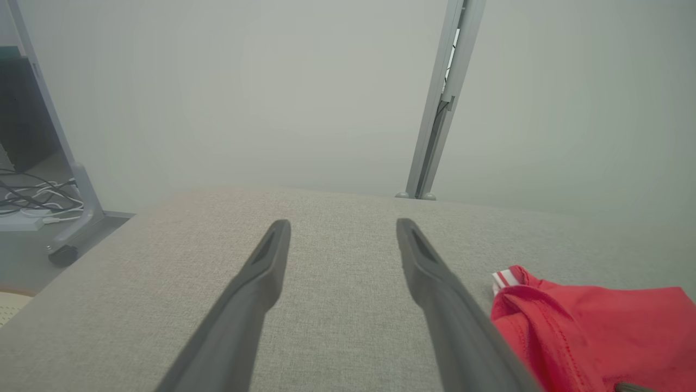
Is it the case that the surface at [471, 112] lies farther from the camera than the surface at [536, 331]? True or false? Answer: True
Next, the distance between the surface at [339, 186] and the surface at [168, 38]. Use centimeters. Just the number. Answer: 54.8
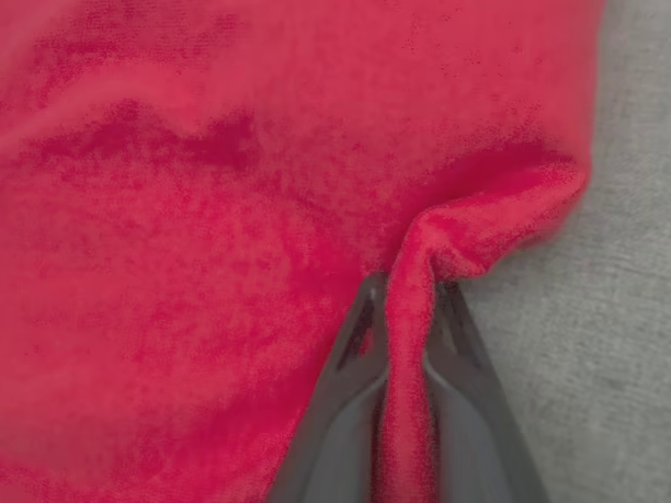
Next, the distance between the surface at [379, 102] and the surface at [616, 305]. Use centimeters. Just the number. Answer: 5.8
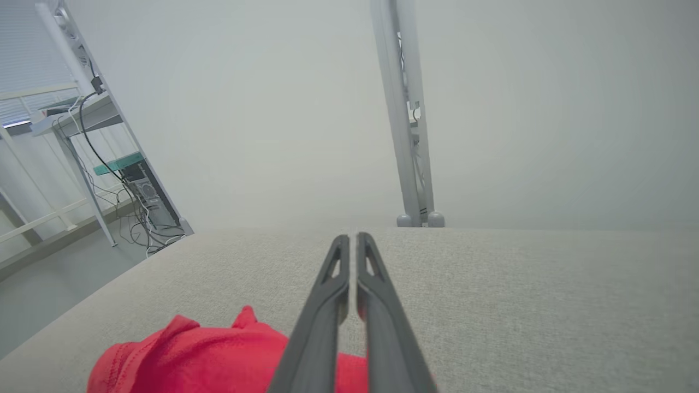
Next, the distance between the surface at [143, 222] and the surface at [107, 116]. Use centimeters. Just the number. Answer: 73.3
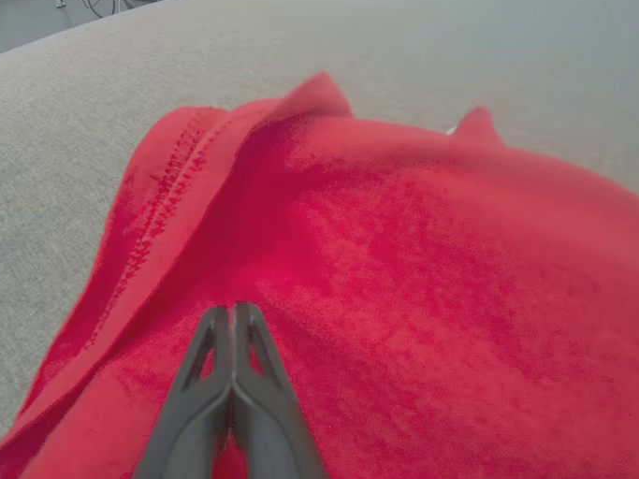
Next, the distance between the surface at [27, 123] and the surface at [65, 8]. Use centimeters. Just the number. Answer: 190.7
